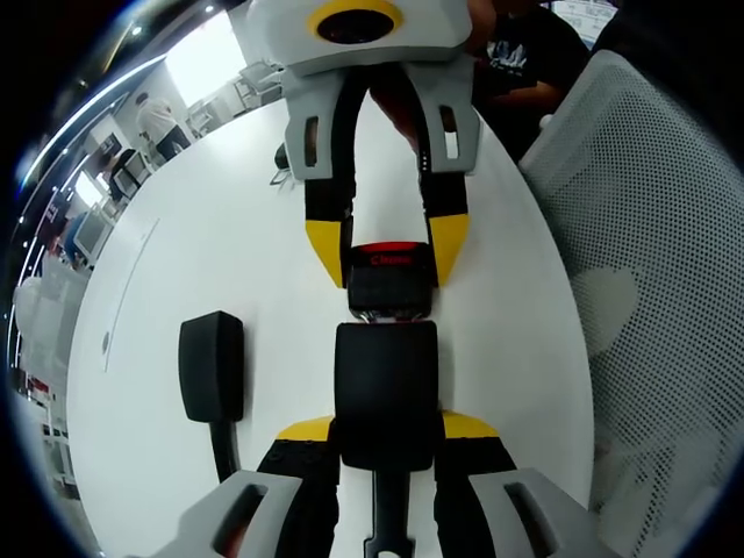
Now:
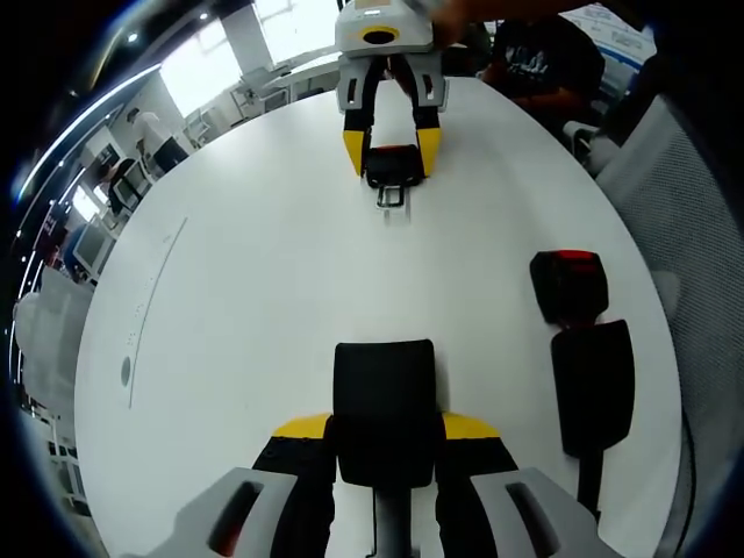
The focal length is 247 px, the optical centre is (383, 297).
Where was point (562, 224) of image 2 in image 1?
hidden
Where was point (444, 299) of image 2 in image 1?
[281, 283]
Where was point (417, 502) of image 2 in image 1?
[234, 450]
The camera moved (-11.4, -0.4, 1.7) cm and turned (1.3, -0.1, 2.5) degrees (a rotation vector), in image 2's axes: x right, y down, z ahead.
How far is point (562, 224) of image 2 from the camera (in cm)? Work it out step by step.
In image 1: hidden, so can't triangulate
Depth by eye ~ 16.4 cm
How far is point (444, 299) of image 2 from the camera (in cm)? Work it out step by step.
In image 1: (281, 283)
Lens distortion: small
Without the rotation = (281, 283) rotated by (-1.3, 0.1, -2.5) degrees = (281, 293)
Parallax in x = 281 - 444 = -163 px
Pixels from centre = 281 - 383 = -102 px
Depth = (focal length * move right - pixels from centre * move ahead) / parallax = (247 * (-11.4) - (-102) * 1.7) / (-163) = (-2815.8 - (-173.4)) / (-163) = -2642.4 / (-163) = 16.2 cm
